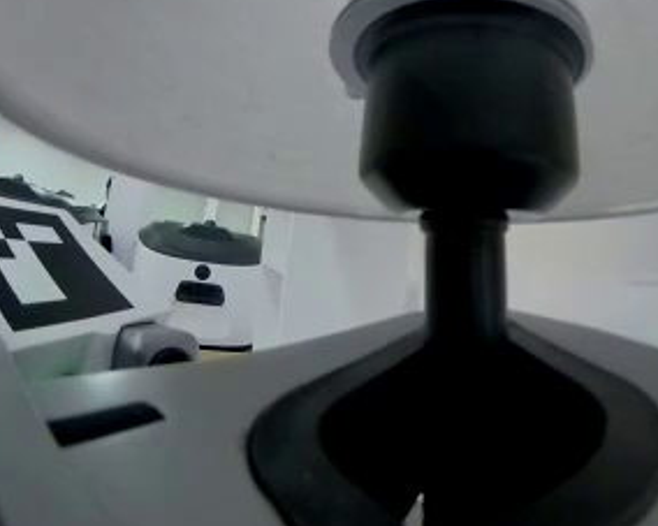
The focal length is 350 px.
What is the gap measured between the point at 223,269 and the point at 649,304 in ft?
4.296

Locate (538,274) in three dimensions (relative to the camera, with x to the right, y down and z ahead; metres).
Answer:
(0.258, 0.029, 0.402)

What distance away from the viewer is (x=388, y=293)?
650 mm

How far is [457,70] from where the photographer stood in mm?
64

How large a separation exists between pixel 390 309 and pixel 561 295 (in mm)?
328

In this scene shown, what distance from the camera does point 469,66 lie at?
63 millimetres

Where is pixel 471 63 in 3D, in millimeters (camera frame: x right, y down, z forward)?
(29, -43, 63)

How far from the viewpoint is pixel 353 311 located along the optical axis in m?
0.634

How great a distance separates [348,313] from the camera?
0.632 metres

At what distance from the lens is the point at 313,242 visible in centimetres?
60.2

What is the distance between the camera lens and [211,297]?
1.384 metres

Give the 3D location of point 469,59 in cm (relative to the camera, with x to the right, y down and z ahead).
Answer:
(2.9, -4.4, 6.3)

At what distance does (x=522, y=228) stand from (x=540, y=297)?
9.8cm

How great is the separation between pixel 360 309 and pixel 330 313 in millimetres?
53

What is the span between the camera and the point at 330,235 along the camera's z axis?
60.9 centimetres

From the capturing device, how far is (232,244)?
54.18 inches
